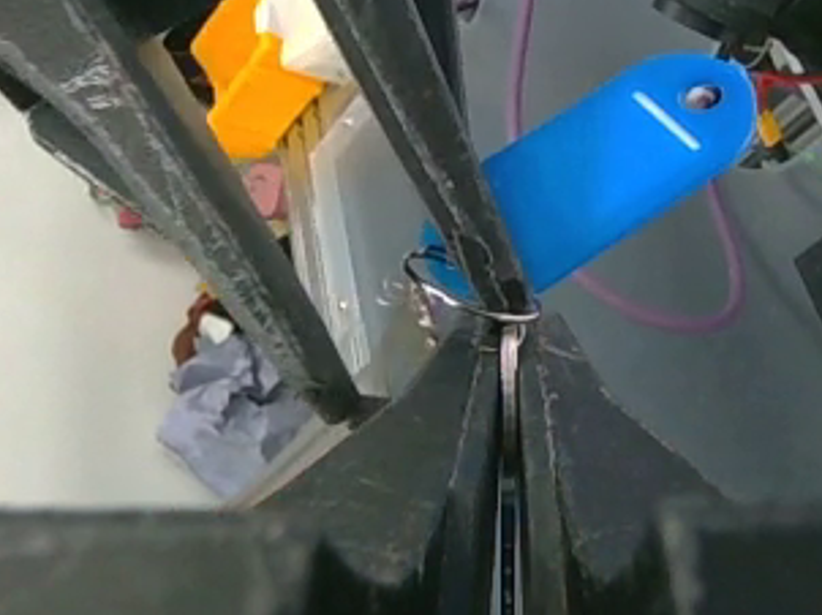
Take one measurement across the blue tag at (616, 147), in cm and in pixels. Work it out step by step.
Actual size ≈ 1.9 cm
Opposite edges: (586, 99), (659, 213)
Apparent size = √((659 - 586)² + (213 - 99)²) = 135 px
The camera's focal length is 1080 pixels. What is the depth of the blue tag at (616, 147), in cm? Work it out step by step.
Distance from the camera = focal length · actual size / apparent size = 1080 · 1.9 / 135 = 15.2 cm
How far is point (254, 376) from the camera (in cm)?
239.8
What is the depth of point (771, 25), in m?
0.48
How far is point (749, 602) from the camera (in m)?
0.03
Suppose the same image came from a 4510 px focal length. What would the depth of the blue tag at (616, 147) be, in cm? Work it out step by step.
Distance from the camera = focal length · actual size / apparent size = 4510 · 1.9 / 135 = 63.5 cm
